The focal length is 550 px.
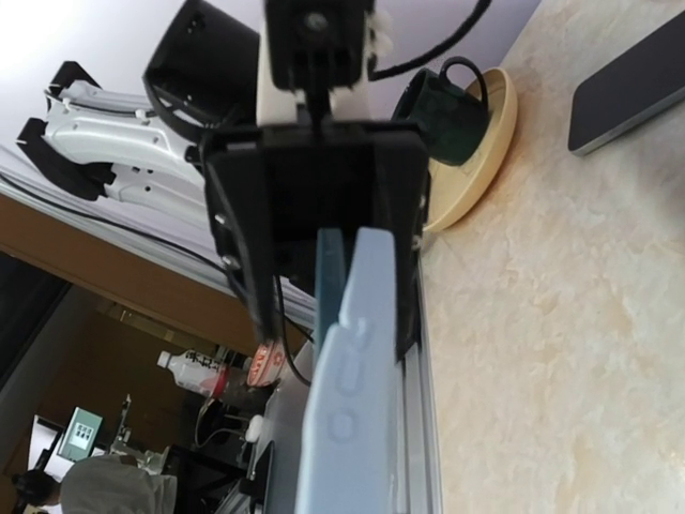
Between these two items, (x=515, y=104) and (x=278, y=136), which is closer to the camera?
(x=278, y=136)

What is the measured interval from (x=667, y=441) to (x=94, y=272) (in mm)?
1820

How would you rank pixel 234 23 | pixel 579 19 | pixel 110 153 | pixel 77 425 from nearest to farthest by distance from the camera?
pixel 234 23 < pixel 110 153 < pixel 579 19 < pixel 77 425

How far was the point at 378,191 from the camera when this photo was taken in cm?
21.7

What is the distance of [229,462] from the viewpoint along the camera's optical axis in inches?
141.96

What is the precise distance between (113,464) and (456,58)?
288.4 centimetres

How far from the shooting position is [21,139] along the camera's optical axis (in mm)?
428

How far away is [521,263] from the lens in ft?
1.359

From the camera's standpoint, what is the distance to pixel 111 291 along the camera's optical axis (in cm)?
177.4

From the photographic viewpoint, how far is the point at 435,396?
45.5 centimetres

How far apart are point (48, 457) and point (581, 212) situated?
12.713 feet

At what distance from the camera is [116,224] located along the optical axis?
2.806 feet

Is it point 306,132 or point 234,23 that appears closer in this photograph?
point 306,132

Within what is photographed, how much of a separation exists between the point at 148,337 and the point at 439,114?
19.153 ft

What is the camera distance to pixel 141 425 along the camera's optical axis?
509.9 centimetres

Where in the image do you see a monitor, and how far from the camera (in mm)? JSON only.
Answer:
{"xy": [80, 434], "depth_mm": 3444}

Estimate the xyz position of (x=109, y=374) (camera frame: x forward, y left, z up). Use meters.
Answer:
(5.365, 2.365, -1.212)

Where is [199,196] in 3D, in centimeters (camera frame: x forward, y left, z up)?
(52.4, 13.5, 6.0)
